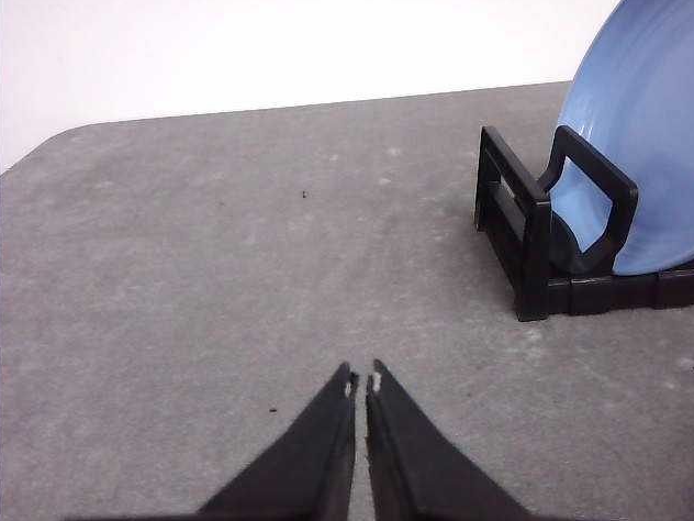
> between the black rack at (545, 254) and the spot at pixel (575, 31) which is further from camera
the spot at pixel (575, 31)
